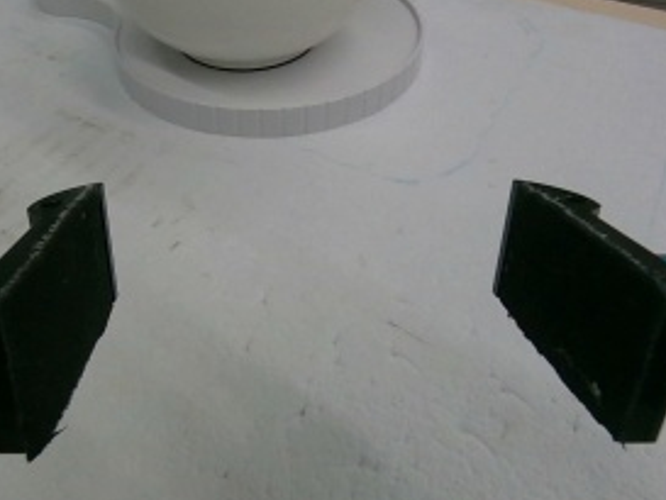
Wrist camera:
How far does point (330, 498) lie from the point of view of this shot (cm)? Answer: Approx. 14.2 cm.
In this photo, does point (574, 328) lie less than 23 cm from the point the shot was taken from? Answer: Yes.
depth of point (118, 145)
In cm, please. Answer: Approx. 23.2 cm.
Tell me how far into the scene point (515, 240) sits, measured from the camera. In cm, please. Answer: Approx. 10.9 cm.
If I'm looking through this camera, how far away is point (108, 406) (cm)? Answer: Approx. 15.2 cm.
From this vantage point, how far off is point (123, 362) (cm)? Answer: Approx. 16.2 cm.
